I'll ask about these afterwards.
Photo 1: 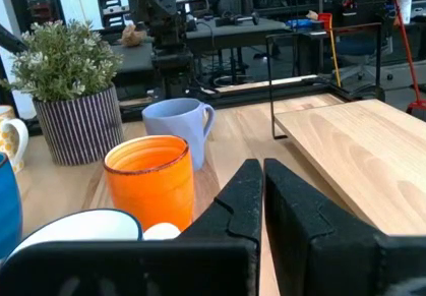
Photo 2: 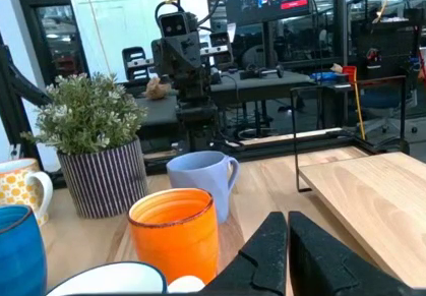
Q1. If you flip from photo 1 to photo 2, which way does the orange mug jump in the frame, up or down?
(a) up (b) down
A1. b

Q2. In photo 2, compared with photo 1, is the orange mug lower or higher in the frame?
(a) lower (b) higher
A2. a

